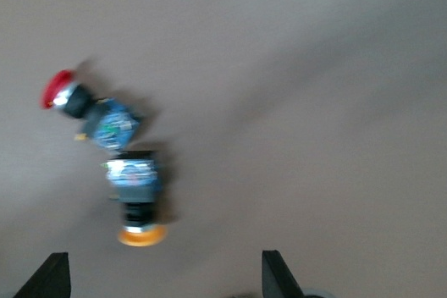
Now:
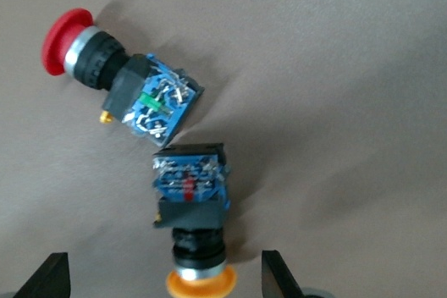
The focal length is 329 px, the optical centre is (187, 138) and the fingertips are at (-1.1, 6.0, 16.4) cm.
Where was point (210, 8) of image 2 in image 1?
[147, 68]
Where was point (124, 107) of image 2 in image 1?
[93, 131]
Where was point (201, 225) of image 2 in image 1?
[142, 200]
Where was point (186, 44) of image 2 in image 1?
[132, 89]
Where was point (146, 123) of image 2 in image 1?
[108, 141]
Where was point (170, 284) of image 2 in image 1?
[122, 235]
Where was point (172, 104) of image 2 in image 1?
[124, 130]
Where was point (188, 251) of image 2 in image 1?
[134, 216]
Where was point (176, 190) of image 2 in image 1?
[126, 180]
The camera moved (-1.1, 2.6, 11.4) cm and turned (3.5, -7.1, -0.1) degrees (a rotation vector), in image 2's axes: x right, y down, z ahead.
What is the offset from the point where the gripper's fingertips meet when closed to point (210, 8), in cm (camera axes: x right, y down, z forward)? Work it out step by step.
Same point in image 1: (147, 68)
Lens distortion: small
With the camera's turn undone = (147, 68) rotated by (-3.5, 7.1, 0.1) degrees = (188, 89)
Shift in y = 89 - 8 = 81 px
Pixels from centre = 89 - 138 = -49 px
Depth = (focal length * move down - pixels from centre * move ahead) / shift = (329 * 2.6 - (-49) * 11.4) / 81 = (855.4 - (-558.6)) / 81 = 1414 / 81 = 17.5 cm
Right of the camera = (x - centre x) * depth / focal length = (210 - 187) * 17.5 / 329 = 1.2 cm
Down from the camera = (y - centre y) * depth / focal length = (8 - 138) * 17.5 / 329 = -6.9 cm
From the fingertips = (right, down, depth) - fingertips = (1.2, -6.9, 17.5) - (-1.1, 6.0, 16.4) = (2.3, -12.9, 1.1) cm
If I closed now, would that point be between the fingertips? no
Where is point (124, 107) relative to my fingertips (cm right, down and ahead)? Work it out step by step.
Same point in image 1: (93, 131)
Lens distortion: small
With the camera's turn undone = (93, 131) rotated by (-3.5, 7.1, 0.1) degrees = (136, 151)
Shift in y = 151 - 107 = 44 px
Pixels from centre = 151 - 138 = 13 px
Depth = (focal length * move down - pixels from centre * move ahead) / shift = (329 * 2.6 - 13 * 11.4) / 44 = (855.4 - 148.2) / 44 = 707.2 / 44 = 16.1 cm
Right of the camera = (x - centre x) * depth / focal length = (124 - 187) * 16.1 / 329 = -3.1 cm
Down from the camera = (y - centre y) * depth / focal length = (107 - 138) * 16.1 / 329 = -1.5 cm
From the fingertips = (right, down, depth) - fingertips = (-3.1, -1.5, 16.1) - (-1.1, 6.0, 16.4) = (-2.0, -7.5, -0.3) cm
If I closed now, would that point be between the fingertips? no
